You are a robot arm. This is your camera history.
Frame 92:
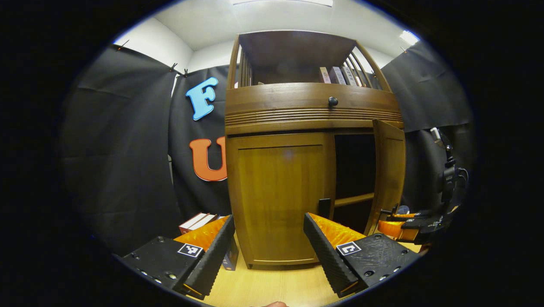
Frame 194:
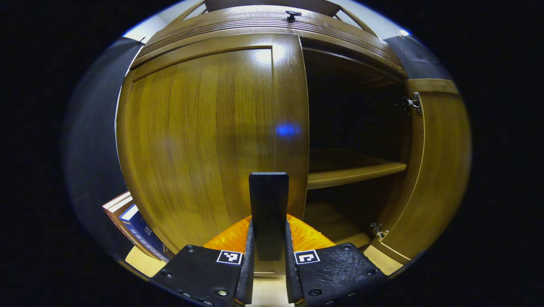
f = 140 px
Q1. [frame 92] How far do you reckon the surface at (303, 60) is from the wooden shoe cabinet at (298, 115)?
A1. 55.1cm

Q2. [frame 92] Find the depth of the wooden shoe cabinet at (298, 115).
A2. 31.6cm

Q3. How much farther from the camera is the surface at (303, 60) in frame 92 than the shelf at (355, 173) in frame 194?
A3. 40.1cm

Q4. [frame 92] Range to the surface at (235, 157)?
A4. 31.7cm

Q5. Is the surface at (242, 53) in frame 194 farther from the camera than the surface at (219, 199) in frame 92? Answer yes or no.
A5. No

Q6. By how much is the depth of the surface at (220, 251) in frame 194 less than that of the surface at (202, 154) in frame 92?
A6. 68.8cm

